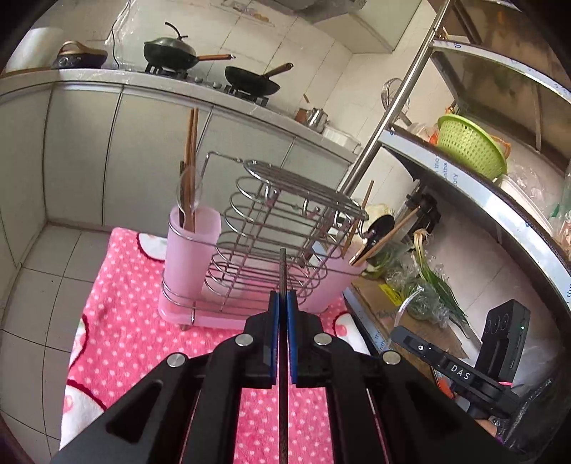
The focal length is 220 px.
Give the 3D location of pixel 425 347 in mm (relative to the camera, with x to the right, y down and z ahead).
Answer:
(145, 108, 171)

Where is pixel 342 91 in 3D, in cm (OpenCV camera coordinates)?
(41.2, -104.9, 123.0)

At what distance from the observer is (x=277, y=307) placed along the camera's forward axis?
10.4 centimetres

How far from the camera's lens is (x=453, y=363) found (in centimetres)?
12.6

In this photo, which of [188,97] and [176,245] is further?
[188,97]

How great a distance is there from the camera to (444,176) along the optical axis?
36.7cm

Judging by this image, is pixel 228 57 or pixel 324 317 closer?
pixel 324 317

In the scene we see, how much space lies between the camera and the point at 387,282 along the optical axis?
609 mm

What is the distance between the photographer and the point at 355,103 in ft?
3.69

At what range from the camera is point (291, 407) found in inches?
9.81

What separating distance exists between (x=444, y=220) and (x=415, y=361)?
0.56 m

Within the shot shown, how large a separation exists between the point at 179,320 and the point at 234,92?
1125 millimetres

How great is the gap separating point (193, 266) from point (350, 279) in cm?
21.5

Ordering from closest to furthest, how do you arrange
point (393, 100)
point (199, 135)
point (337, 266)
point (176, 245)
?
point (176, 245)
point (337, 266)
point (393, 100)
point (199, 135)

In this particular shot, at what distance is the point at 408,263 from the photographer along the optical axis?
1.898ft

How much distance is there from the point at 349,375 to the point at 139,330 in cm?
29.4

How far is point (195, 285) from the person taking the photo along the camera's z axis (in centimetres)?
25.9
